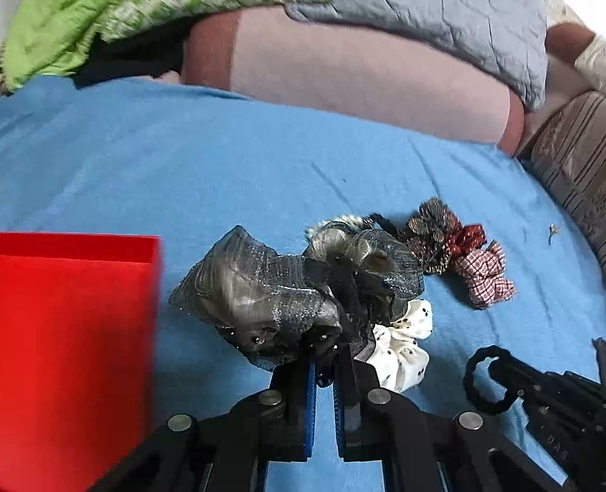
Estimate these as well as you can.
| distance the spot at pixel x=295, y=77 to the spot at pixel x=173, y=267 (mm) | 404 |
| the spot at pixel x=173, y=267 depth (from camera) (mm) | 237 |
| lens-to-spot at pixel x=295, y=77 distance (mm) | 464 |
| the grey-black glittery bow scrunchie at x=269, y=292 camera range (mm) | 100 |
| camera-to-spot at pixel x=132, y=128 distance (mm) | 343 |
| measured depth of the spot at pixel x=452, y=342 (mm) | 247 |
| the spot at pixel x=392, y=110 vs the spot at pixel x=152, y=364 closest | spot at pixel x=152, y=364 |
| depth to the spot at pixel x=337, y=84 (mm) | 479 |
